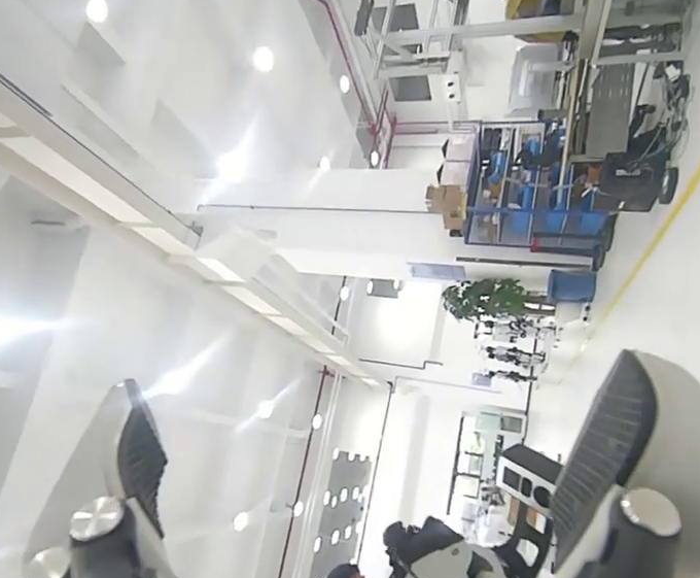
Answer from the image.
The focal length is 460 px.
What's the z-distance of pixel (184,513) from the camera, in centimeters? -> approximately 547.5 centimeters
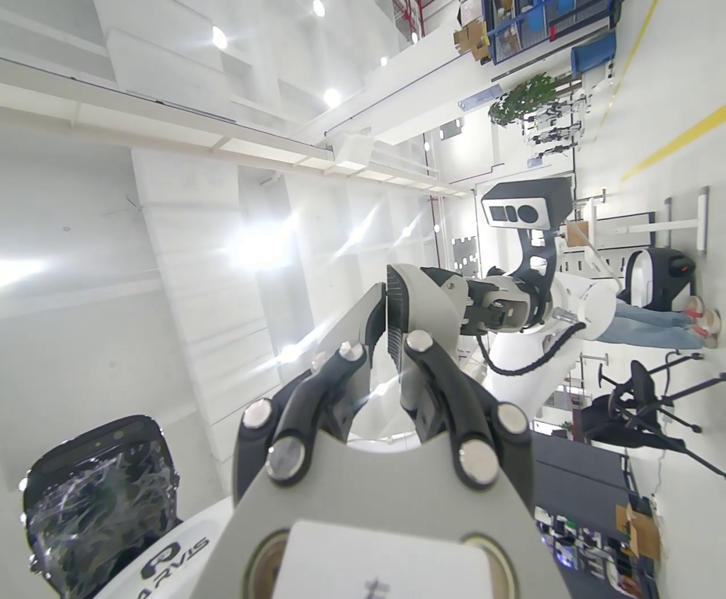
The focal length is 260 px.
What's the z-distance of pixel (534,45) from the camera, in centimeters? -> approximately 396.1 centimeters
